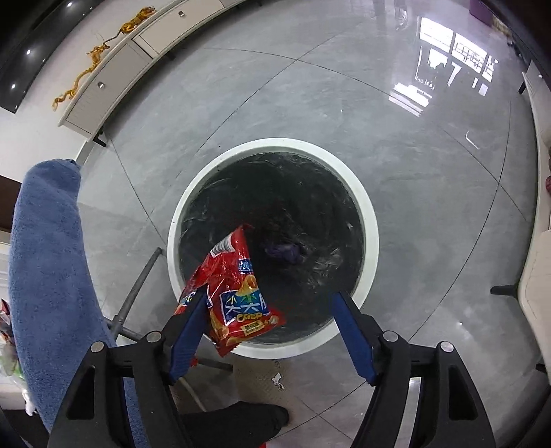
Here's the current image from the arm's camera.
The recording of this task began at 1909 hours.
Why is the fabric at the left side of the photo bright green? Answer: The fabric is blue, not green.
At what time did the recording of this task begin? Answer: The recording of this task began at 1909 hours.
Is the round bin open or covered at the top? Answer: Open at the top
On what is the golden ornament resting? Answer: The golden ornament is resting on top of the pale cabinet.
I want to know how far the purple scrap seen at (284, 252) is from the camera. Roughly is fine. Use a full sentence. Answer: The depth of the purple scrap seen at (284, 252) is 17 inches.
